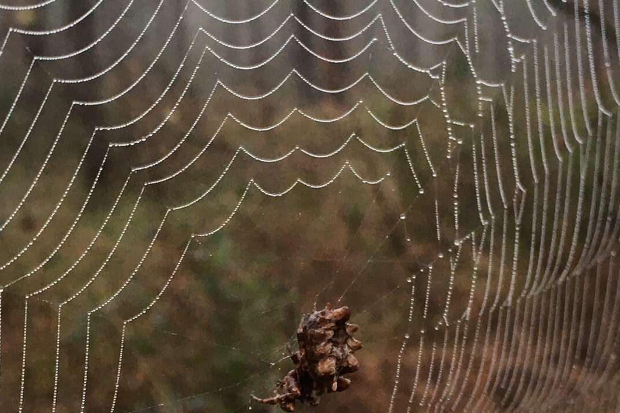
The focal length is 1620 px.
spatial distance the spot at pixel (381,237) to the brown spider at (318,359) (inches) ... 3
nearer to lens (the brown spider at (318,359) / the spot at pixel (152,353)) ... brown spider at (318,359)
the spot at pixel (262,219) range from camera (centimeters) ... 33
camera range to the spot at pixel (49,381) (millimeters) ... 324
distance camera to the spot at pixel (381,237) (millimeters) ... 343
